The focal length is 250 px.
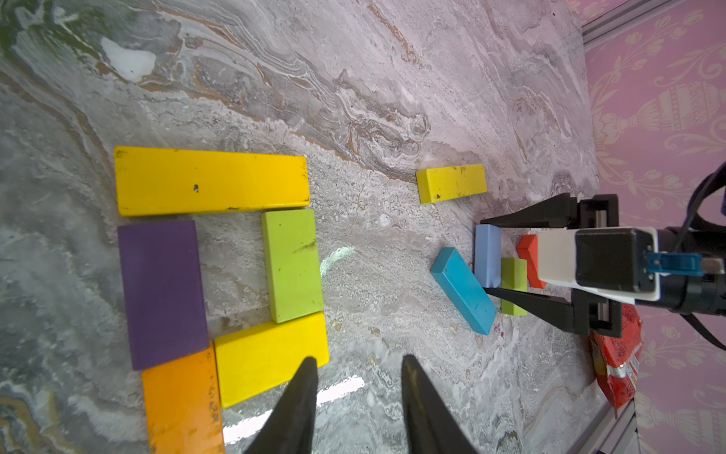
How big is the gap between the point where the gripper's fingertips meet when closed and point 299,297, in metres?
0.068

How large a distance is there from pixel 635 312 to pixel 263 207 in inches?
23.29

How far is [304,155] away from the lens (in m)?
0.178

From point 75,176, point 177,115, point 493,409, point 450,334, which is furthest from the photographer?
point 493,409

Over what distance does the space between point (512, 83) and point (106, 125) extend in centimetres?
43.0

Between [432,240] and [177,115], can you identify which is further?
[432,240]

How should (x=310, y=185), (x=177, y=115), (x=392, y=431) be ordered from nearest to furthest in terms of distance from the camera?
(x=177, y=115), (x=310, y=185), (x=392, y=431)

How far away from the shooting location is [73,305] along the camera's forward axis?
0.112 meters

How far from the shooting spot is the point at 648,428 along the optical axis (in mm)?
525

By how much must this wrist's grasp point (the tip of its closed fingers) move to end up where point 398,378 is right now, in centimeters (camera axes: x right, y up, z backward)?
(3.1, -6.7, -11.1)

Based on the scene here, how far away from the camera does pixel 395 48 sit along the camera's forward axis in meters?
0.234

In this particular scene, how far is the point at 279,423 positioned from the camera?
6.5 centimetres

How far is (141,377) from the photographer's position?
0.112 metres

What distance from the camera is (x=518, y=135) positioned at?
0.350 meters

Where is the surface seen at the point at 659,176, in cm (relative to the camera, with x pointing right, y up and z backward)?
(59.0, 8.6, -50.0)

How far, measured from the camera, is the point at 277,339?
143 millimetres

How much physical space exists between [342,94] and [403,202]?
96 millimetres

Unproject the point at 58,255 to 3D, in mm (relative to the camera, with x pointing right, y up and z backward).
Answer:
(-132, -13, -111)

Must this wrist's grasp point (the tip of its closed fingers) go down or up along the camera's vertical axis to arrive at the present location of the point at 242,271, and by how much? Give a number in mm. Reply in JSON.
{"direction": "up", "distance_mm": 24}

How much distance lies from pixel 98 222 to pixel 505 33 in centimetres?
47.0

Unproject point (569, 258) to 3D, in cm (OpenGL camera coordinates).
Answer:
(12.3, -2.0, -14.9)

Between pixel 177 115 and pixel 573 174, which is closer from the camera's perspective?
pixel 177 115

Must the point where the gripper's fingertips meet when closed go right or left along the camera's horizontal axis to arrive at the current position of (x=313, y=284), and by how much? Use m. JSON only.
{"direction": "left", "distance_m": 0.029}

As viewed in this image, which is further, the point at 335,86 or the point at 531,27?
the point at 531,27

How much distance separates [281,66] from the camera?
0.569 ft

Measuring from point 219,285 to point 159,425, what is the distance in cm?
6.1

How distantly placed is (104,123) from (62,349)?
9.7 cm
